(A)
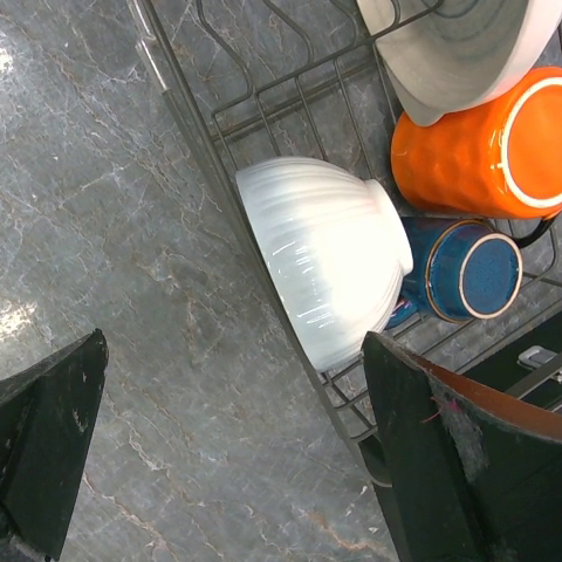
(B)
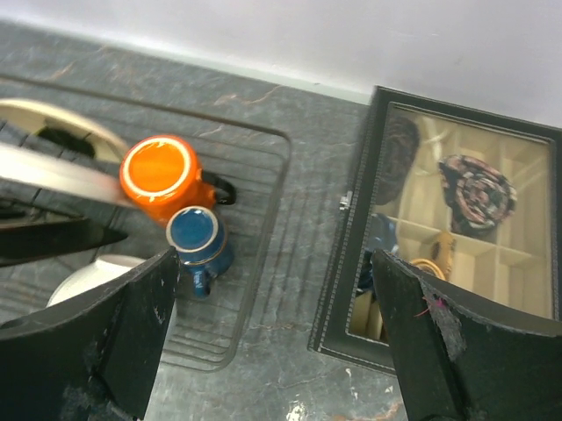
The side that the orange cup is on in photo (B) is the left.
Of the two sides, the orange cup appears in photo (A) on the right.
